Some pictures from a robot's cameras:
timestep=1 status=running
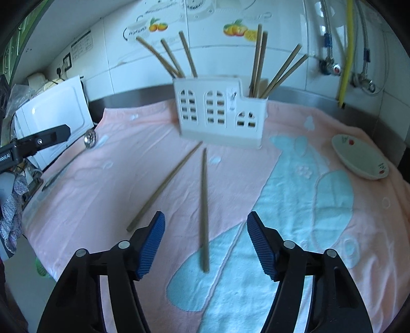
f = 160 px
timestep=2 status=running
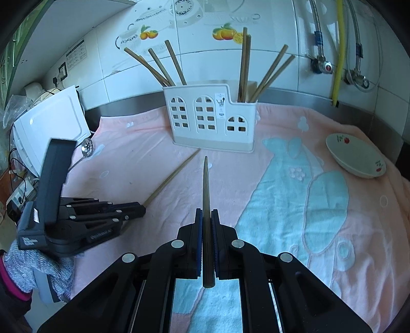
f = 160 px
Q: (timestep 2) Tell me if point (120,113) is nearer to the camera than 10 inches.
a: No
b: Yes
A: a
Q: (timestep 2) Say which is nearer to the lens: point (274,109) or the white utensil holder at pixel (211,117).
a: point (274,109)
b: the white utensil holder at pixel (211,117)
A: b
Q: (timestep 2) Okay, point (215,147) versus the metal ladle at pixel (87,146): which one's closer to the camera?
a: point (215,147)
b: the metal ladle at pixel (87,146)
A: a
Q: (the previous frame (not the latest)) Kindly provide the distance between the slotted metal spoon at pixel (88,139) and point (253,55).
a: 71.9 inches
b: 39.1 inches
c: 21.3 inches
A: c
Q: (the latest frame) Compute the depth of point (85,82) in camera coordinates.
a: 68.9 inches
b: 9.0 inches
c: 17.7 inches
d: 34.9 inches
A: c
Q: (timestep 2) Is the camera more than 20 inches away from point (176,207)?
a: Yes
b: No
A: b
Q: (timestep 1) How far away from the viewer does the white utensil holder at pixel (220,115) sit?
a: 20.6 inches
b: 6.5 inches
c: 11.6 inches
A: c
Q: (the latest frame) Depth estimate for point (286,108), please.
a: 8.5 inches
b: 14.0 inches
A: b
